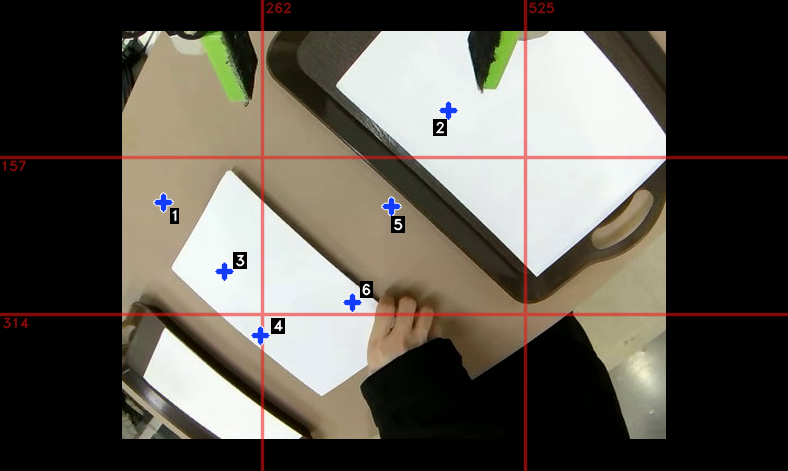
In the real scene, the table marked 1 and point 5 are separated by 32 cm, point to point.
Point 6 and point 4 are 16 cm apart.
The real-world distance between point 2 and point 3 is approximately 36 cm.
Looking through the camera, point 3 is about 51 cm away.
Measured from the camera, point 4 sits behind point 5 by 12 cm.
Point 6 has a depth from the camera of 49 cm.
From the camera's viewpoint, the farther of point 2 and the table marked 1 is the table marked 1.
